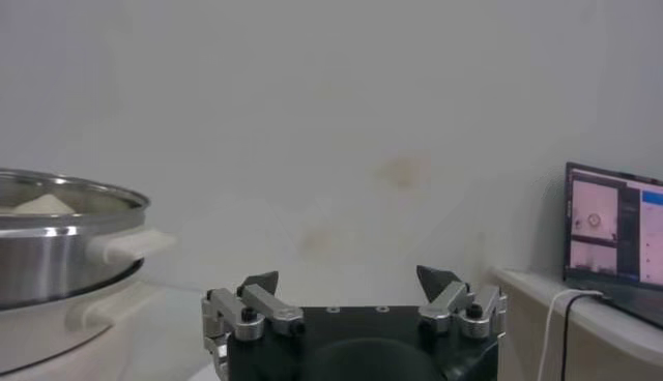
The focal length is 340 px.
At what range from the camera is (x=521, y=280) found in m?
0.691

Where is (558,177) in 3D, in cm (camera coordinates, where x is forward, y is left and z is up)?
(77.1, -51.2, 4.3)

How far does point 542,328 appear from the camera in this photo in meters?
0.607

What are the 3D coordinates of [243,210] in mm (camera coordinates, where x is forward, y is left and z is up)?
(711, 188, -29)

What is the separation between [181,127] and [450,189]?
1.902ft

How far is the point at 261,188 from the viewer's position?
71.2cm

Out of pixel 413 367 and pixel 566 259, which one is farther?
pixel 566 259

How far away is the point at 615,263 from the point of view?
72.2 cm

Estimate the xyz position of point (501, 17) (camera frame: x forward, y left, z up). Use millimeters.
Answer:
(735, -365, 390)

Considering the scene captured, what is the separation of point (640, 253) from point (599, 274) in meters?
0.121

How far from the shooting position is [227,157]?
0.702 meters

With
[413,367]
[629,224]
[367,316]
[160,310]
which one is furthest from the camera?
[629,224]

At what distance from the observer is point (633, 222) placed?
2.449ft

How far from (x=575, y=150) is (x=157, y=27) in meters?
0.935

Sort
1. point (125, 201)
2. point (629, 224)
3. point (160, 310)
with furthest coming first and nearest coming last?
point (629, 224), point (160, 310), point (125, 201)

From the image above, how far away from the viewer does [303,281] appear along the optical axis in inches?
28.80

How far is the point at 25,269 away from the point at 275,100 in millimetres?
519

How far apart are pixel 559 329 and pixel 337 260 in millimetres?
412

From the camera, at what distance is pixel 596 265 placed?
0.713 metres

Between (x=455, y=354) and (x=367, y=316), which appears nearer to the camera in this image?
(x=455, y=354)

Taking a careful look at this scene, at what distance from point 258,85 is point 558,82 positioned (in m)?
0.660

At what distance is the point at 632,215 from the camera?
2.456ft

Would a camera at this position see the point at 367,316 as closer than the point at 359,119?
Yes
